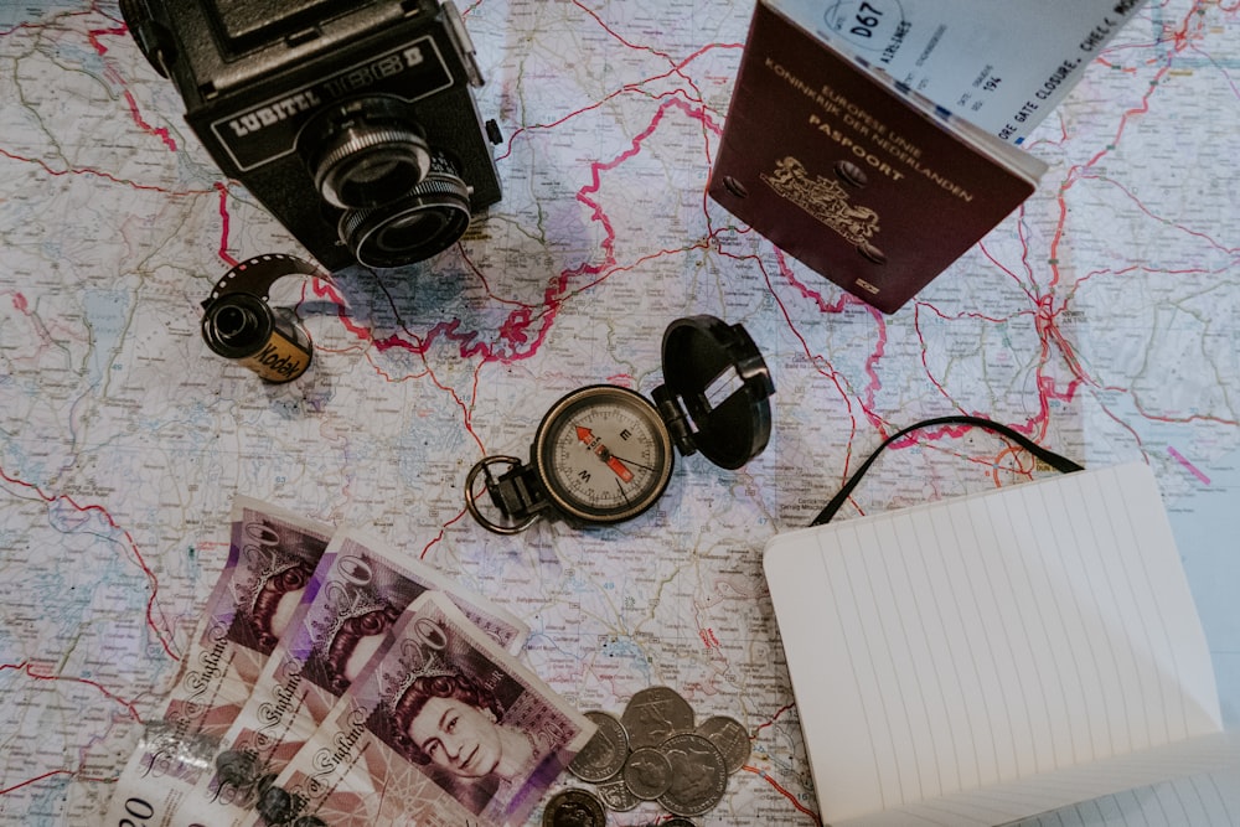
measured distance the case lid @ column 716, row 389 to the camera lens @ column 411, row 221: 0.12 metres
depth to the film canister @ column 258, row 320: 0.33 metres
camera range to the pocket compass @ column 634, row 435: 0.34 metres
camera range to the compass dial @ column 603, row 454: 0.34 metres
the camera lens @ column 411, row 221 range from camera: 0.33 metres
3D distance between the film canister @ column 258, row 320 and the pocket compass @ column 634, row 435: 0.13 metres
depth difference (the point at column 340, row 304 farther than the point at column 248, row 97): 0.09 metres
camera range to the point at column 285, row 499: 0.35 metres
